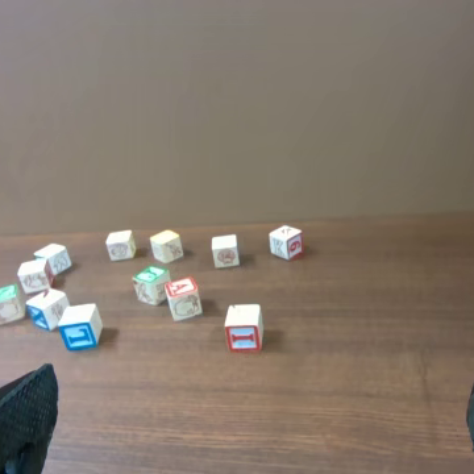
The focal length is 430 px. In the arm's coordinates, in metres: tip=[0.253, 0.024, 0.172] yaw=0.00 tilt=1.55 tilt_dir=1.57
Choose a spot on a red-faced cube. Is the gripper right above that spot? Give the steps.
Red-faced cube: at (181, 290)
Where the gripper would land: below the picture
Error right in the picture ≈ -0.101 m
Error up in the picture ≈ 0.297 m
Picture right, in the arm's axes = (cos(yaw), sin(yaw)) = (cos(0.00), sin(0.00)) = (1.000, 0.000)
Picture up, in the arm's axes = (-sin(yaw), cos(yaw)) = (0.000, 1.000)
Move = error right × picture right + error up × picture up = -0.101 × (1.000, 0.000) + 0.297 × (0.000, 1.000) = (-0.101, 0.297) m
New position = tip + move = (0.253, 0.024) + (-0.101, 0.297) = (0.152, 0.321) m
Length of the move = √((-0.101)² + 0.297²) = 0.314 m
Lined up (within 0.02 m)? 0.314 ≥ 0.02, so no
